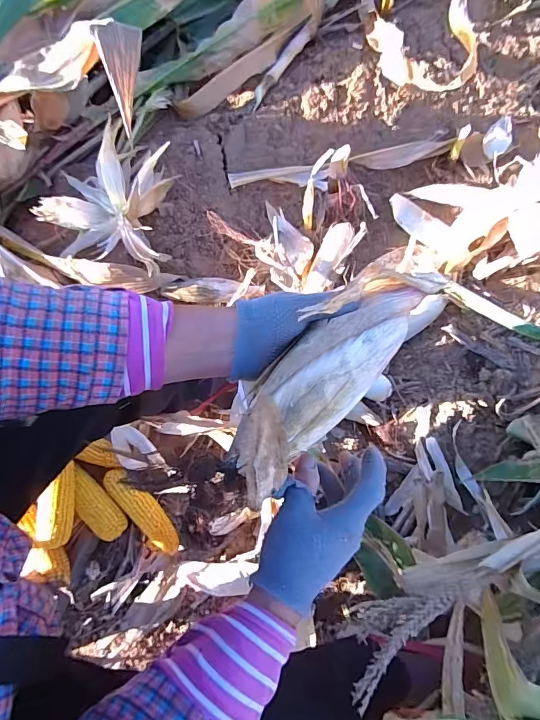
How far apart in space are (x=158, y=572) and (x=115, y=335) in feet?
1.872

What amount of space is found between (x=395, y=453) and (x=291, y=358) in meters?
0.518

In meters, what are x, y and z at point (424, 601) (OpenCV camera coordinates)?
(0.169, 0.267, 0.466)

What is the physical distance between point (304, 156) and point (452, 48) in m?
0.489

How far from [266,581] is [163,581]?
47.3 centimetres

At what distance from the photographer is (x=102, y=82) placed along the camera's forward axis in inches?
39.18

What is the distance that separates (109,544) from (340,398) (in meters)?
0.619

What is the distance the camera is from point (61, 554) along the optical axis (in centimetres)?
69.9

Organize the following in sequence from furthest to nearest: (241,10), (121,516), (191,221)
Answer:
(241,10), (191,221), (121,516)

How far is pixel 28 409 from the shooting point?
0.331 meters

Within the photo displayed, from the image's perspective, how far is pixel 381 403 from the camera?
2.578 feet

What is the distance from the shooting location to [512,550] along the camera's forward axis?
49.8 centimetres

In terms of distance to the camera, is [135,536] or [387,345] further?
[135,536]

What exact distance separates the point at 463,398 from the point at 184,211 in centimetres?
68.5

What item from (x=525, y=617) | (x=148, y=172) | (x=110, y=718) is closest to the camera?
(x=110, y=718)

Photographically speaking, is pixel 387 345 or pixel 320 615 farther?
pixel 320 615

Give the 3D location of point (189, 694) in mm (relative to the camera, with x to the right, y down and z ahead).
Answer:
(-59, 245, 304)

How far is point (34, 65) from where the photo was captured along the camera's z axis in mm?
822

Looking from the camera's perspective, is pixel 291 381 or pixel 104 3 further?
pixel 104 3

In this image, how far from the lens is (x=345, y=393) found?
0.322 meters

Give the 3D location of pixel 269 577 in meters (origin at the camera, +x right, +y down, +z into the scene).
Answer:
(-0.001, 0.174, 0.333)

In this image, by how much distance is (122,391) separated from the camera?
1.095 feet

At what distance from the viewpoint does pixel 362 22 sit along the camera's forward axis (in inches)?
40.93
